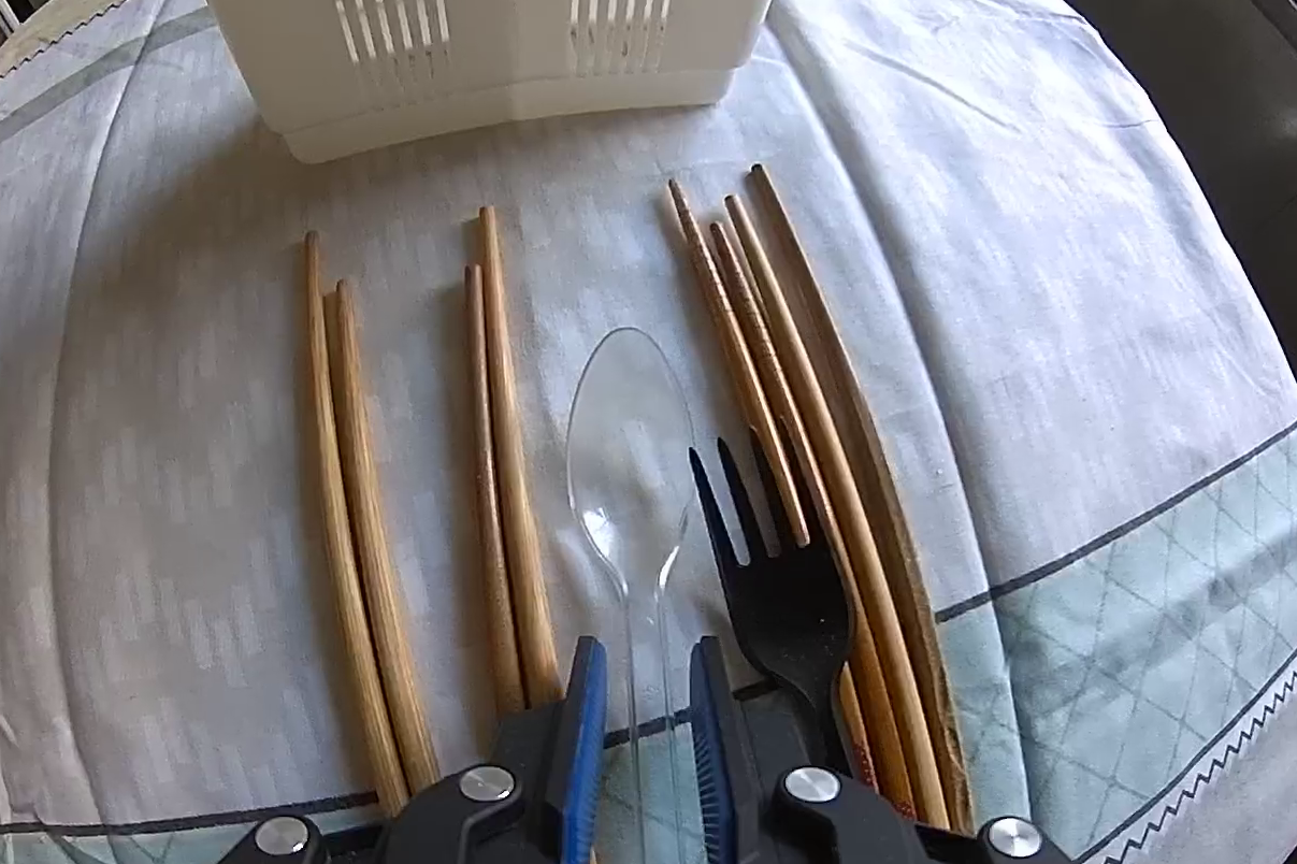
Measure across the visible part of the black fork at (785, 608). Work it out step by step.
Actual size ≈ 2.6 cm
Opposite edges: (732, 625), (845, 589)
Size in pixels = √((845 - 732)² + (625 - 589)²) = 119 px
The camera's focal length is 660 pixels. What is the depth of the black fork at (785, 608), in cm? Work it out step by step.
Distance from the camera = focal length · actual size / size in pixels = 660 · 2.6 / 119 = 14.4 cm
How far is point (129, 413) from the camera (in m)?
0.134
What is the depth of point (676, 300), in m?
0.155
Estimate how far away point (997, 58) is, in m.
0.202
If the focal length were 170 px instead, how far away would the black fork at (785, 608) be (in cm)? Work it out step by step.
Distance from the camera = focal length · actual size / size in pixels = 170 · 2.6 / 119 = 3.7 cm
